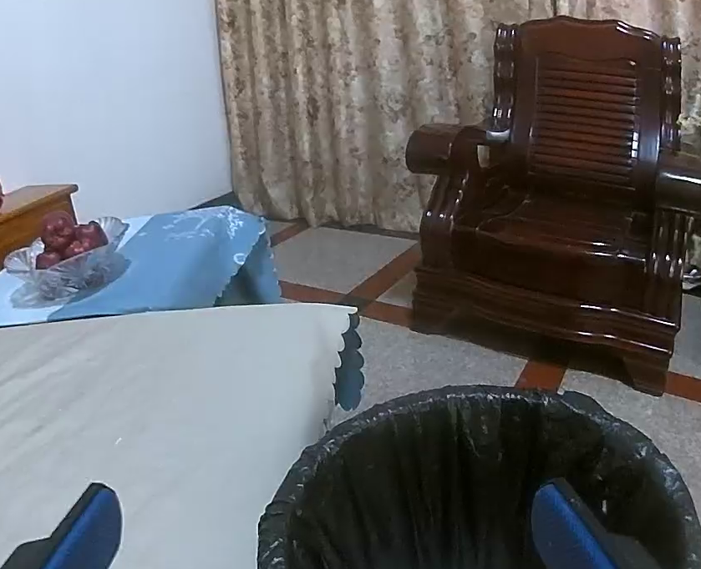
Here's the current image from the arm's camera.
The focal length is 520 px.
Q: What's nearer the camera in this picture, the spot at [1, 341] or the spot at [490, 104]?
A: The spot at [1, 341]
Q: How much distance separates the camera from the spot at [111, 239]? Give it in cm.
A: 96.9 cm
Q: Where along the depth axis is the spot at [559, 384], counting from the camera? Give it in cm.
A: 129.9 cm
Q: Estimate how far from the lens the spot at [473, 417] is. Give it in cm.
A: 46.9 cm
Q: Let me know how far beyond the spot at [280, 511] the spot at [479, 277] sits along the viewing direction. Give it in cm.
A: 106.6 cm
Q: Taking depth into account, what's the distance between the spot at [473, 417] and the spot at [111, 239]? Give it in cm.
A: 81.5 cm
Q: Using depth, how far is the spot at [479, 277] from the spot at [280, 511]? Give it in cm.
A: 116.0 cm
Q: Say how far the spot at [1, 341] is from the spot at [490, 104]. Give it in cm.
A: 192.4 cm
